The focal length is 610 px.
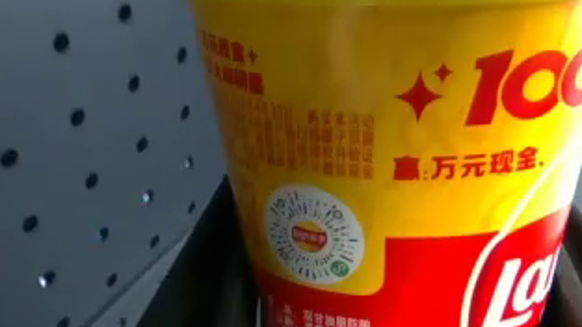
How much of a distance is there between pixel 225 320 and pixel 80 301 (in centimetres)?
18.0

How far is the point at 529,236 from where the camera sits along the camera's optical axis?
0.262 ft

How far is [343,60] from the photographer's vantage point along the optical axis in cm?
6.9

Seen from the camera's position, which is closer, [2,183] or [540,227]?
[540,227]

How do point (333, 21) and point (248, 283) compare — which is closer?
point (333, 21)

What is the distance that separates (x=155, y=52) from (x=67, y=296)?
0.339ft

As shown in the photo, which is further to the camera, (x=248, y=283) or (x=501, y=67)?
(x=248, y=283)

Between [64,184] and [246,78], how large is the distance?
173 mm

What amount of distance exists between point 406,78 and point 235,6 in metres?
0.022

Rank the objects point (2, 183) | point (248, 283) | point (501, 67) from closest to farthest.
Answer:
point (501, 67) < point (248, 283) < point (2, 183)

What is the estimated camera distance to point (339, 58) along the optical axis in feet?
0.226

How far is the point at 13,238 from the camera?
216mm

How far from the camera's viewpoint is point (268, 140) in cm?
7.9

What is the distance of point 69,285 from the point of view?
9.51 inches

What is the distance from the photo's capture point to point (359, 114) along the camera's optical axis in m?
0.071

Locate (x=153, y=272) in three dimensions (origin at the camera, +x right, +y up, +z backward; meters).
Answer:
(-0.062, -0.050, -0.281)

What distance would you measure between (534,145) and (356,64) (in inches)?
0.98

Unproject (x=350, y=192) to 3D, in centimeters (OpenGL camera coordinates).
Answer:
(0.8, -0.4, -7.5)

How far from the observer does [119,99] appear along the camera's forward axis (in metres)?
0.247

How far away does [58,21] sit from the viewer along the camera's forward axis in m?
0.215

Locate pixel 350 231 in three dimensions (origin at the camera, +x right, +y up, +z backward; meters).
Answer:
(0.008, -0.009, -0.078)

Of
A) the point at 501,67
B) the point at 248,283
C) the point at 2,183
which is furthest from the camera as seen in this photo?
the point at 2,183

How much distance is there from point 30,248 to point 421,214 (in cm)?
18.5
